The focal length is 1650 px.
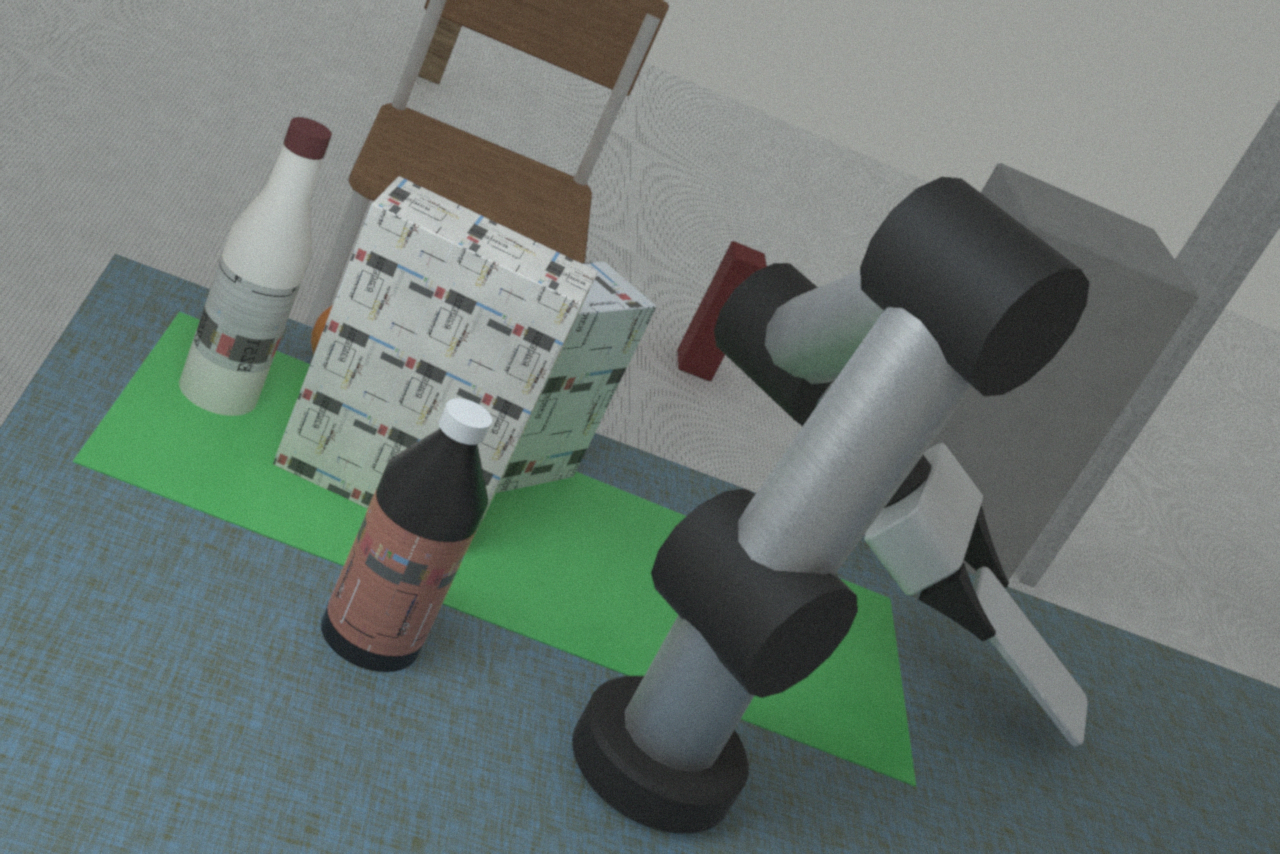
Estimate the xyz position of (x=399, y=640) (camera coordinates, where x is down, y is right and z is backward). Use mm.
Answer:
(138, -155, -1065)

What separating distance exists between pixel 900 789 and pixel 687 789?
227mm

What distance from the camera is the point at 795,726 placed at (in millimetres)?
1217

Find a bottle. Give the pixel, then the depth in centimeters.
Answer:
(257, 281), 118.3 centimeters

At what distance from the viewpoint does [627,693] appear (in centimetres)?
110.8

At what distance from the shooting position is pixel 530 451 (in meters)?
1.30

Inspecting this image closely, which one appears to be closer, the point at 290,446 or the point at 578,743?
the point at 578,743

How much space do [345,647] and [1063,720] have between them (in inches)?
22.88

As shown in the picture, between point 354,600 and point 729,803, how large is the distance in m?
0.28

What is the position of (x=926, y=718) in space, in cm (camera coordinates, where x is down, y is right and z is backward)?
(23.0, 22.6, -130.1)

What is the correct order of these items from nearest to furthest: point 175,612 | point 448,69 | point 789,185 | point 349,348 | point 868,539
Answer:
1. point 175,612
2. point 349,348
3. point 868,539
4. point 448,69
5. point 789,185

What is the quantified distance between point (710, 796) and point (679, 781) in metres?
0.02

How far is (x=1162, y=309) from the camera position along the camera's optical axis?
2.44 m

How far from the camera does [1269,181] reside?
325.2 cm

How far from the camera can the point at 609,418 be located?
349.6cm

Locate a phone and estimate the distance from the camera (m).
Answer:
(1032,659), 1.315 m

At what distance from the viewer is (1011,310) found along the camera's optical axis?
0.90m

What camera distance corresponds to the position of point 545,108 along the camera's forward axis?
16.124 ft

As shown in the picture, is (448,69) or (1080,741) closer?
(1080,741)
